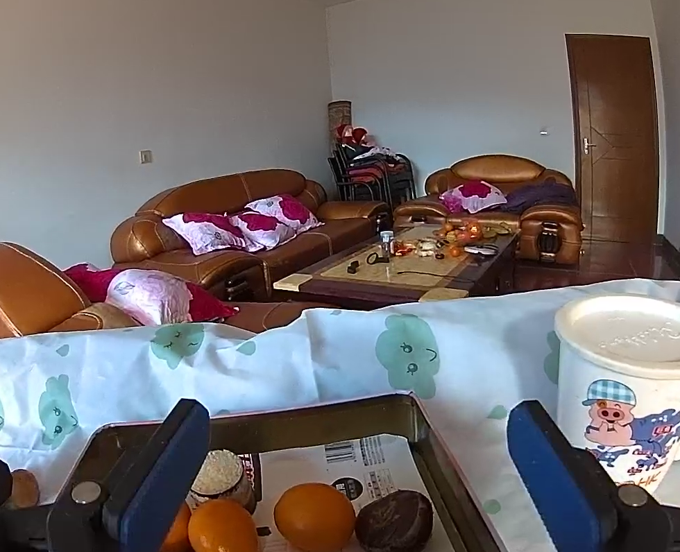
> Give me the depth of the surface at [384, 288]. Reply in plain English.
From where the picture was taken, the surface at [384, 288] is about 158 cm away.
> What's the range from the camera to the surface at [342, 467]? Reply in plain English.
The distance from the camera to the surface at [342, 467] is 24 cm.
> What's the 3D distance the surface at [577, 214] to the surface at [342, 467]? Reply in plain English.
The 3D distance between the surface at [577, 214] and the surface at [342, 467] comes to 327 cm.
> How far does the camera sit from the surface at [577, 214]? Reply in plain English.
From where the picture was taken, the surface at [577, 214] is about 289 cm away.
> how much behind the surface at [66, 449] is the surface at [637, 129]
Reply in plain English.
Along the optical axis, the surface at [637, 129] is offset behind the surface at [66, 449] by 298 cm.
